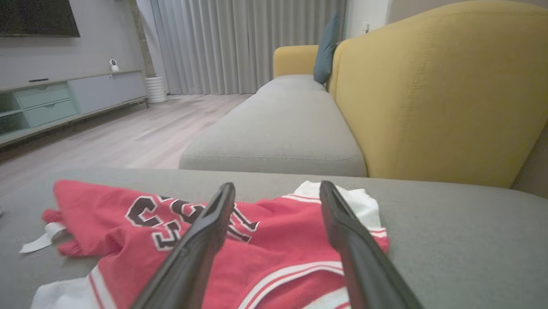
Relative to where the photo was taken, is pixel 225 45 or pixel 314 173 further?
pixel 225 45

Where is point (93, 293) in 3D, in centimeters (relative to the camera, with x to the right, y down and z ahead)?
(-18.0, 12.2, 20.2)

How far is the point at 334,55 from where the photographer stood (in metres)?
1.563

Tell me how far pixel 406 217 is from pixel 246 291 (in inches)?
9.07

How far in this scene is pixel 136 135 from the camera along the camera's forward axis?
6.121 ft

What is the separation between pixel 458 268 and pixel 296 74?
259.4 cm

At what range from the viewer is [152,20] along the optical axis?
10.852 feet

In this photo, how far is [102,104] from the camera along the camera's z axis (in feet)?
7.235

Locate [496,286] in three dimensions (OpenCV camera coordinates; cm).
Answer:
(21.9, 11.2, 19.4)

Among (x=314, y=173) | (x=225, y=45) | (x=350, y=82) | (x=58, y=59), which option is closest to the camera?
(x=314, y=173)

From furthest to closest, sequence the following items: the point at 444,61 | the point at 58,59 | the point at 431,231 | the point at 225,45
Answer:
the point at 225,45
the point at 58,59
the point at 444,61
the point at 431,231

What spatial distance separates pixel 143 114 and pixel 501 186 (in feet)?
10.097

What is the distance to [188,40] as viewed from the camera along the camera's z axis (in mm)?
3423

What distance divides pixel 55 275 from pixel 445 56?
2.185 ft

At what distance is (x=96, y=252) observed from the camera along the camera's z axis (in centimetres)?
22.1

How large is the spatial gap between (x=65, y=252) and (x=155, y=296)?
11.28 inches

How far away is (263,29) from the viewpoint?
3231mm

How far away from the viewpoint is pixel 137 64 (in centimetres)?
295.8

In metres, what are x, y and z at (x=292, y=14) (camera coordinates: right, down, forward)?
(0.268, -2.339, 3.095)

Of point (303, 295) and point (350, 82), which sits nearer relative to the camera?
point (303, 295)

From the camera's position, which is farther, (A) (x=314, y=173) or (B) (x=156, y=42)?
(B) (x=156, y=42)

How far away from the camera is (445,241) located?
9.69 inches

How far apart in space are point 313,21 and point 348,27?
660mm
